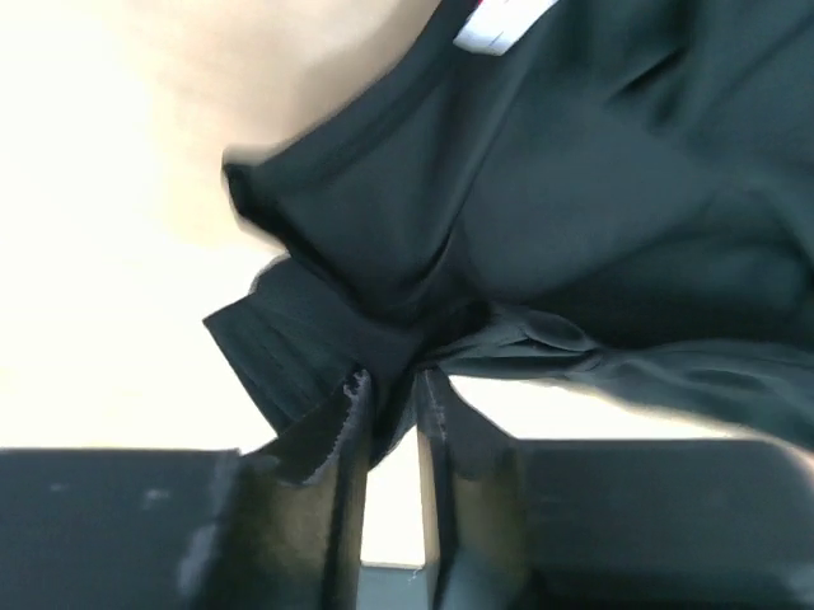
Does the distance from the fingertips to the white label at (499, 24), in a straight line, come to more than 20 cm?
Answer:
Nope
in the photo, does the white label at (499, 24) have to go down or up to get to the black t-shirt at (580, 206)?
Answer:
down
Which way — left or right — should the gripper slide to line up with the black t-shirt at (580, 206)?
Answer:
right
